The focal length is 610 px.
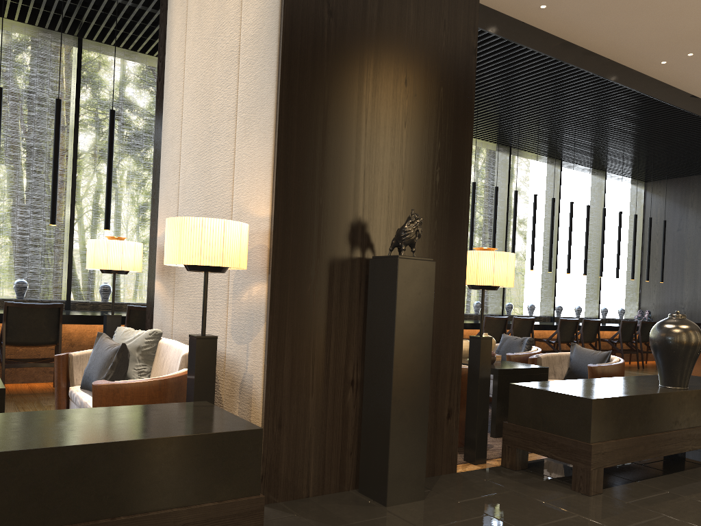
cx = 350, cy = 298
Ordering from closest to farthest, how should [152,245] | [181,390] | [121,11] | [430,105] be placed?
[181,390] < [430,105] < [152,245] < [121,11]

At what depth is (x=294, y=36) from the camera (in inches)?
113

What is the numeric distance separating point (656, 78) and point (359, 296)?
7269mm

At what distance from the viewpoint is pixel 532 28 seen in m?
6.91

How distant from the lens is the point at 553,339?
9.76 m

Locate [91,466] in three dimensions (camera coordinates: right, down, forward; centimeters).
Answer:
(-79, 51, 185)

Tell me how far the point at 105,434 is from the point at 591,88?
808 cm

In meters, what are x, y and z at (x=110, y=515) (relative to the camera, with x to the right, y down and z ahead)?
(-0.75, 0.67, 1.89)

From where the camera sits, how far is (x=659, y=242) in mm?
13558

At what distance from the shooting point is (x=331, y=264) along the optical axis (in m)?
3.03

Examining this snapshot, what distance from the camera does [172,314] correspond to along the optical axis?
4156 mm

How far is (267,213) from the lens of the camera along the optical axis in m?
2.97

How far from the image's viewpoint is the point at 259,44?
311 centimetres

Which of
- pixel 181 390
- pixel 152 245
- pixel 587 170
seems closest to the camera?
pixel 181 390

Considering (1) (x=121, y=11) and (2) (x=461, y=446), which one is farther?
(1) (x=121, y=11)

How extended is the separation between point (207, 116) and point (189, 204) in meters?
0.58

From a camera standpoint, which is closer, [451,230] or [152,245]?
[451,230]

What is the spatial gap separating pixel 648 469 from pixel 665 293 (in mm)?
10905

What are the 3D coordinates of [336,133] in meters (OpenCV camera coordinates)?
(-0.07, -0.82, 3.03)

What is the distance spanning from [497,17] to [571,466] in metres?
4.97

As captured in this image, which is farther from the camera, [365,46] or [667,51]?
[667,51]

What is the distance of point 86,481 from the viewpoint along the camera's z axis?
1.85 metres

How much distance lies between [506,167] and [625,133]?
2.11 meters
